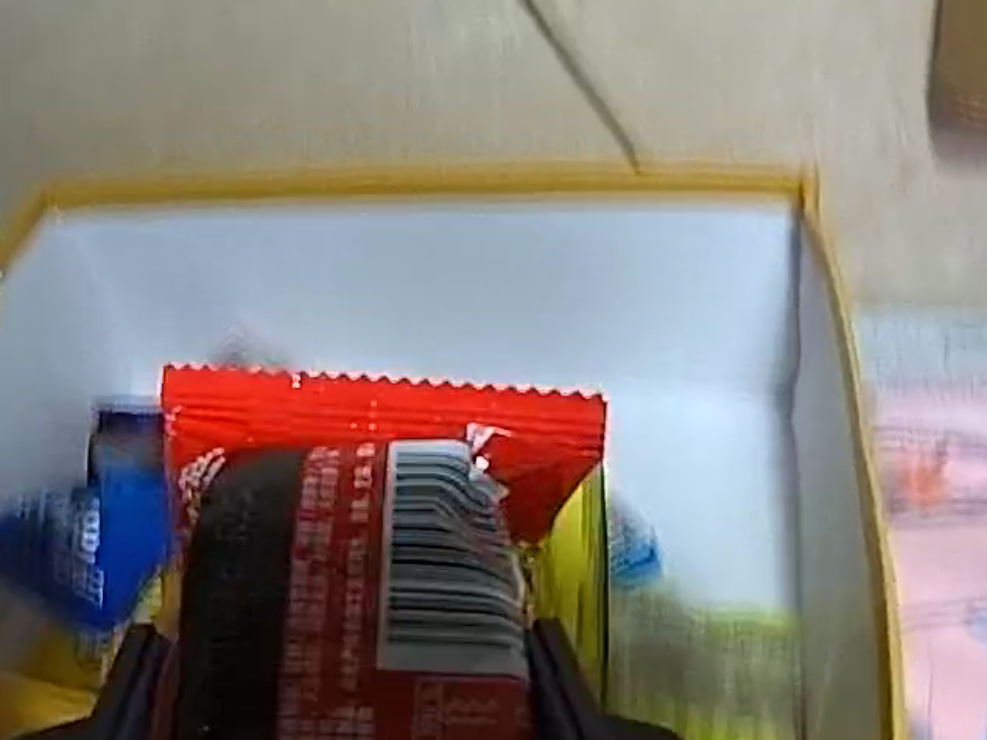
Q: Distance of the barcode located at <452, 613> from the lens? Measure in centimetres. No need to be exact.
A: Approximately 11 centimetres
